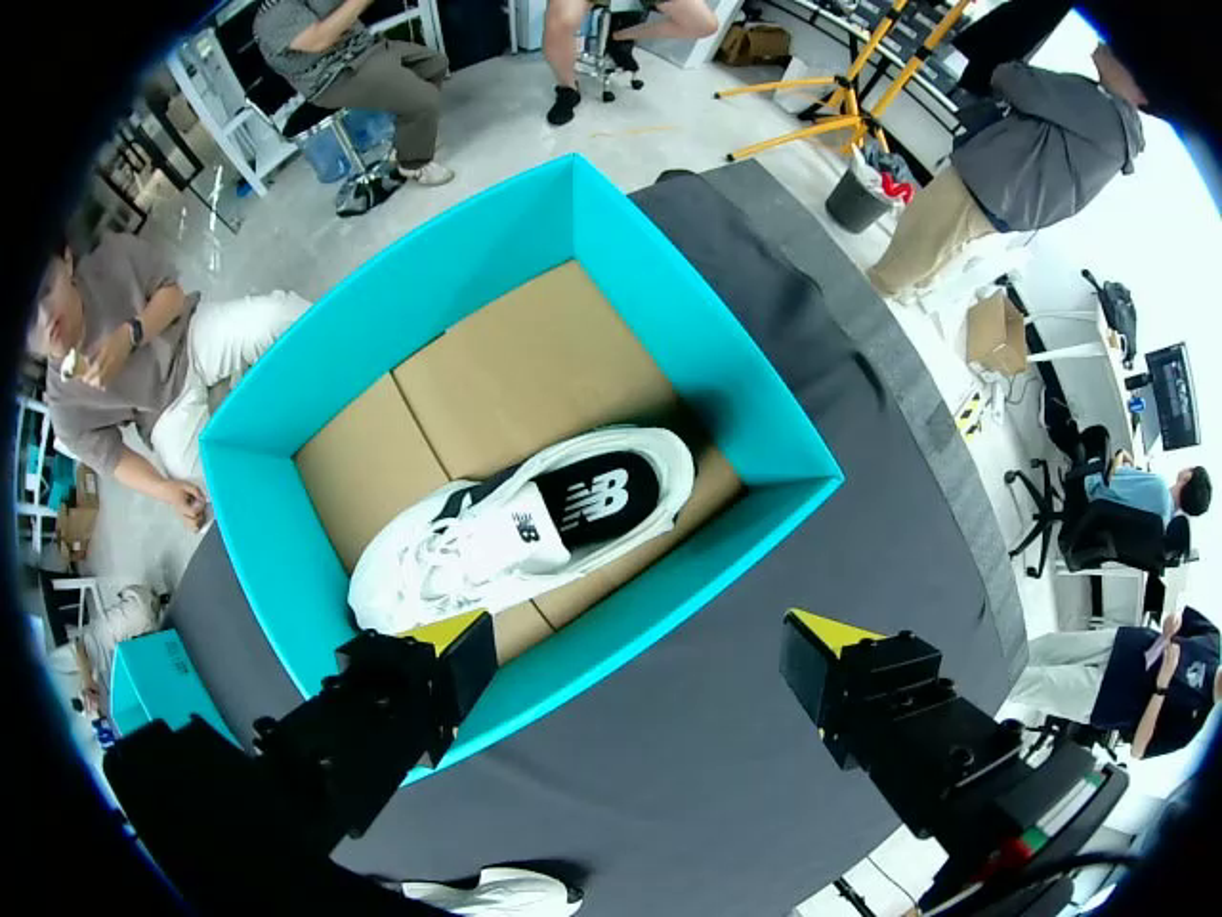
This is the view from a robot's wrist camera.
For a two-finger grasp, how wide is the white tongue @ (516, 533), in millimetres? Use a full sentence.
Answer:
Side to side, the width of the white tongue @ (516, 533) is about 43 millimetres.
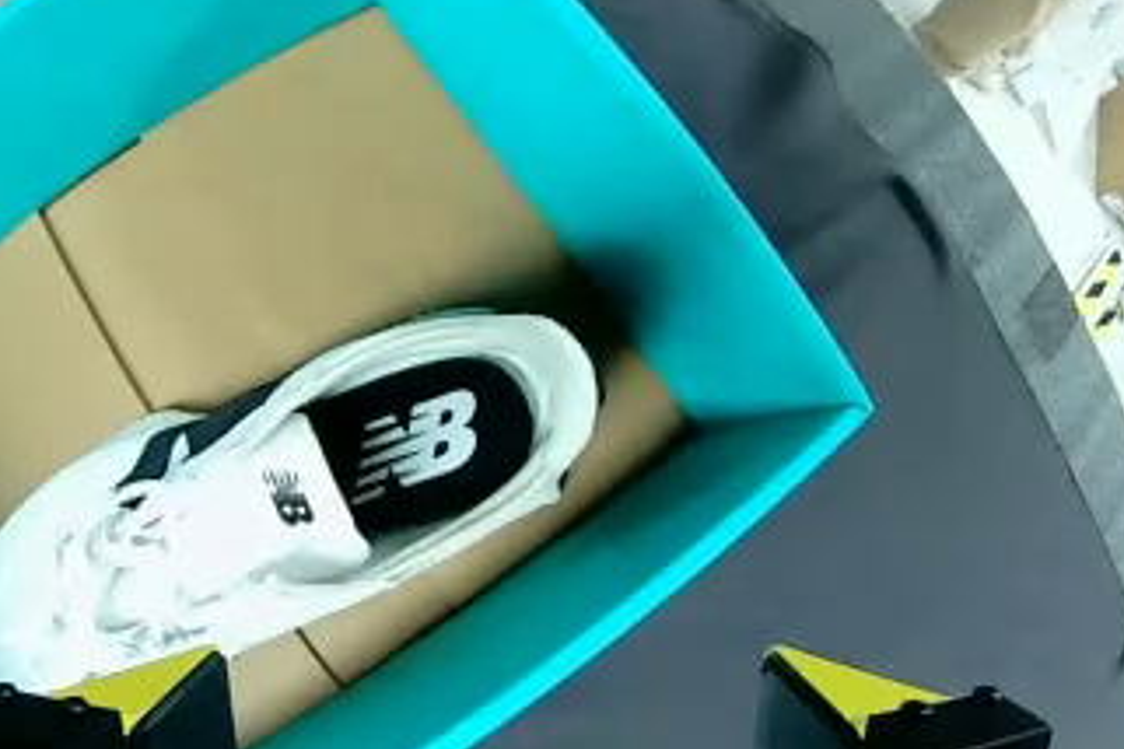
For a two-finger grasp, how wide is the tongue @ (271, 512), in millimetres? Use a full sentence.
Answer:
Side to side, the width of the tongue @ (271, 512) is about 44 millimetres.
